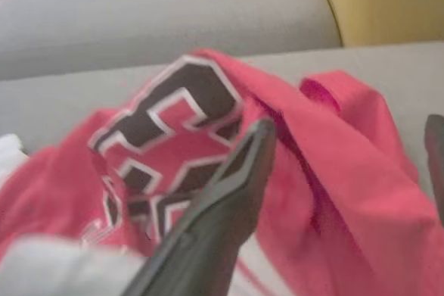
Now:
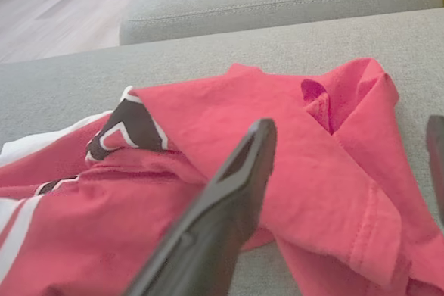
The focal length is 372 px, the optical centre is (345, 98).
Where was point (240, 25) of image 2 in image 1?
[111, 60]
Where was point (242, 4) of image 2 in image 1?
[113, 37]
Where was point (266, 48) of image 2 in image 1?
[119, 97]
